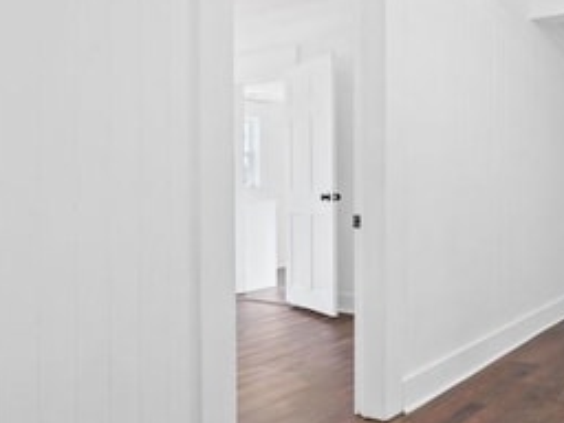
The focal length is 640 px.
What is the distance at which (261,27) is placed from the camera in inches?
247

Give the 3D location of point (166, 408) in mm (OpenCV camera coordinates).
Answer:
(-328, 599, 2098)

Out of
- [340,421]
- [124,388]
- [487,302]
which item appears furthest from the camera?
[487,302]

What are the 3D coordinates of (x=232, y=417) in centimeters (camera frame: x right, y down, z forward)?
(-14, 69, 226)

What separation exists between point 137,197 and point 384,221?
130 centimetres

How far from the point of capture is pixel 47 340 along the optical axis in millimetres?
1831

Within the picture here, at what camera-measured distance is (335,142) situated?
5.25 meters

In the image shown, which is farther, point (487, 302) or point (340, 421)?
point (487, 302)

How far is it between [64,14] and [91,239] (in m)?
0.60

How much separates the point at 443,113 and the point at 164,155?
1798mm

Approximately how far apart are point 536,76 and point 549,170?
0.73m

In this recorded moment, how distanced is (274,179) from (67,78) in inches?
229

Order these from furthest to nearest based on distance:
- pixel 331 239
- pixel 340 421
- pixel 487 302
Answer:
pixel 331 239
pixel 487 302
pixel 340 421

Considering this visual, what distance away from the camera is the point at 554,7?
4049mm

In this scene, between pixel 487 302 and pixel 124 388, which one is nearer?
pixel 124 388

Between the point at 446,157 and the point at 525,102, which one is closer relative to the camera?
the point at 446,157

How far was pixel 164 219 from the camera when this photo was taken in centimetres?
207

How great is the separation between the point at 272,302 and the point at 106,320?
4.16 meters

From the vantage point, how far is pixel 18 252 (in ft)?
5.82

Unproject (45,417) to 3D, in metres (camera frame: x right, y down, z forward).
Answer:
(-0.58, 0.53, 1.83)

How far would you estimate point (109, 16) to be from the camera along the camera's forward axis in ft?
6.32

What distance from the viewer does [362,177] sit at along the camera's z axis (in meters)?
3.04

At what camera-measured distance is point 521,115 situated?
408 centimetres
